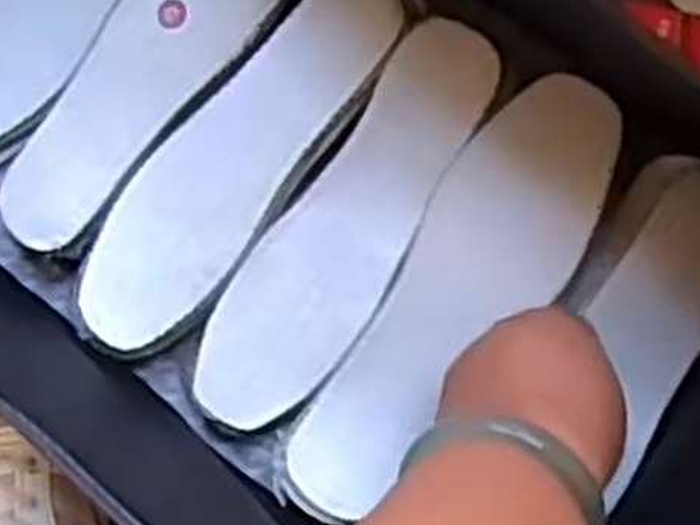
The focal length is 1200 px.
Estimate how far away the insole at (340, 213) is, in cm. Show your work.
Edges: (486, 37), (215, 422)
Real size ≈ 22.6 cm
Size in pixels = sqrt((486 - 215)^2 + (422 - 37)^2) = 471 px
Depth = focal length * real size / size in pixels = 1200 * 22.6 / 471 = 57.6 cm
